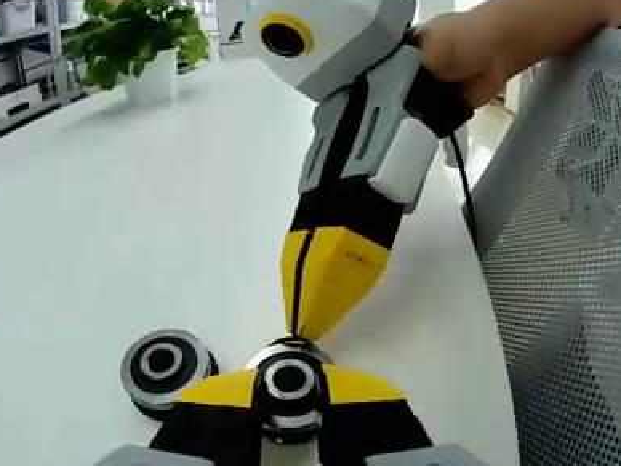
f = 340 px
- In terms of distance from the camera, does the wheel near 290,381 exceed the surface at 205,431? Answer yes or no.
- yes
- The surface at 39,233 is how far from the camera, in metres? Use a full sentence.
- The z-distance from the camera to the surface at 39,233 is 0.249 m.
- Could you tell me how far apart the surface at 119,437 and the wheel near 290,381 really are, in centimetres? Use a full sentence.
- The segment joining the surface at 119,437 and the wheel near 290,381 has a length of 8.4 cm.
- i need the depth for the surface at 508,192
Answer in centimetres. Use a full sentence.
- The surface at 508,192 is at a depth of 22.7 cm.
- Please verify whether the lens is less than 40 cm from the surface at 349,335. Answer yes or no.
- yes
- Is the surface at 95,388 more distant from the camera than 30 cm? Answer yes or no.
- no
